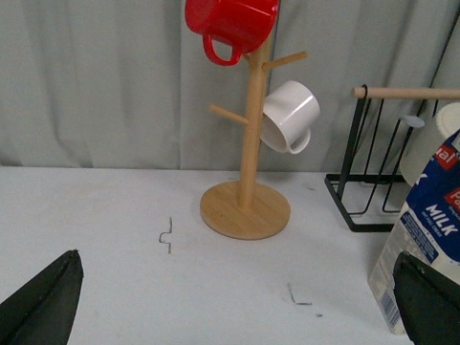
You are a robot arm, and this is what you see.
To be level with the milk seen at (449,235), the gripper must still advance 17 cm.
The side of the gripper that the milk seen at (449,235) is on is the right.
